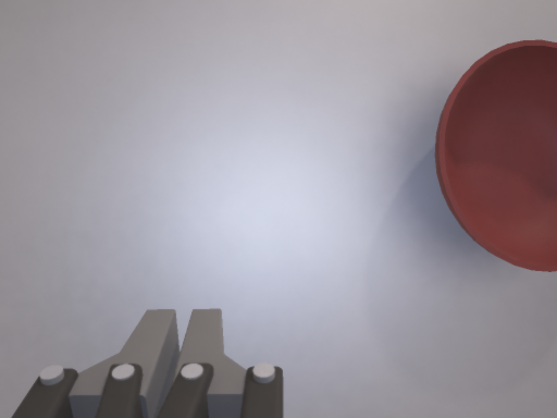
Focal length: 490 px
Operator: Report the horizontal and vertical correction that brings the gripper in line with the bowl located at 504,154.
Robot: right by 6.2 inches, up by 0.2 inches
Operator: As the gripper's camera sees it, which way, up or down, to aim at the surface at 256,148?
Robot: up
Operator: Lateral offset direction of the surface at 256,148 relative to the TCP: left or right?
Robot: right
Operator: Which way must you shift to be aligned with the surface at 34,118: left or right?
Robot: left
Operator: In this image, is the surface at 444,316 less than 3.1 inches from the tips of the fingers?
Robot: no
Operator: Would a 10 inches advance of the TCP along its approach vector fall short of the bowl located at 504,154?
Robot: no
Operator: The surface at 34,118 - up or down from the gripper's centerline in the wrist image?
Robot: up
